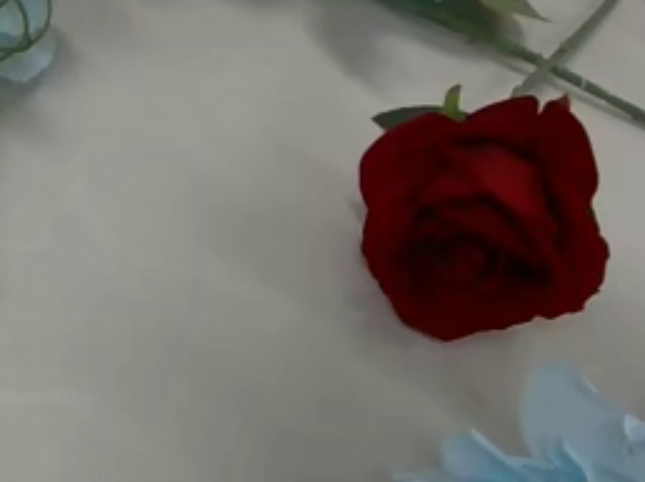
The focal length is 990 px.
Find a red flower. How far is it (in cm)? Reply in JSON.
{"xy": [498, 216], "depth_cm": 33.9}
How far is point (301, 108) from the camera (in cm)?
42.4
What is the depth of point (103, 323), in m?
0.33
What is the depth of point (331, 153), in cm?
41.3
